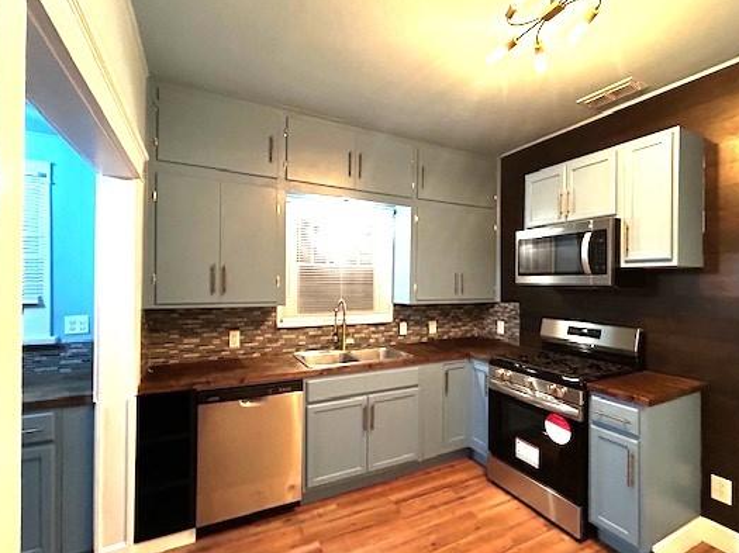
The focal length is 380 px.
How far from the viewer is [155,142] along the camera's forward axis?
2.28 metres

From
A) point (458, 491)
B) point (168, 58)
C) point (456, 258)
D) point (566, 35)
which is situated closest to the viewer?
point (566, 35)

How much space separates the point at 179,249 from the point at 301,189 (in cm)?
84

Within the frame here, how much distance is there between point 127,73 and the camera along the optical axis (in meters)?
1.65

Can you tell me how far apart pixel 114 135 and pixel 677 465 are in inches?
116

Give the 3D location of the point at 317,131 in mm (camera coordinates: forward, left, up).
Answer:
(2679, 345, 989)

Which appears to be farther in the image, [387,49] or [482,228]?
[482,228]

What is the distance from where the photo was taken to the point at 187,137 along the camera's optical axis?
7.71 ft

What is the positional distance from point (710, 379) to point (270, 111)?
3005 millimetres

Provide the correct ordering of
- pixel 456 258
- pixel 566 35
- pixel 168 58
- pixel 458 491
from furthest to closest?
pixel 456 258 → pixel 458 491 → pixel 168 58 → pixel 566 35

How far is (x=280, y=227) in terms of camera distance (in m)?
2.58

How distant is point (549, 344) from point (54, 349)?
10.8 feet

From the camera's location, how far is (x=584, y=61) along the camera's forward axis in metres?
1.94

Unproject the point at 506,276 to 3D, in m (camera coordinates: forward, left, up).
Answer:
(3.34, -1.22, 0.00)

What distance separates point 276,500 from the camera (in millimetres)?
2283

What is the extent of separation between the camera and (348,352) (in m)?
3.00

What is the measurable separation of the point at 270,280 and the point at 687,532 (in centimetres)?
274

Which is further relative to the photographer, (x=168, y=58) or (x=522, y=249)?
(x=522, y=249)

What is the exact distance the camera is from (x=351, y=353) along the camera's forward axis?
2.99 m

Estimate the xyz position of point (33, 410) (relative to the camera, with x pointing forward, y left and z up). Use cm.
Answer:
(182, 150, -60)

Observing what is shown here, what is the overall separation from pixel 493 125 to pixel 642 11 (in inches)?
48.1

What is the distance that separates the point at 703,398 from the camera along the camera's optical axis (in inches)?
76.9

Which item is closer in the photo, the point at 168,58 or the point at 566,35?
the point at 566,35
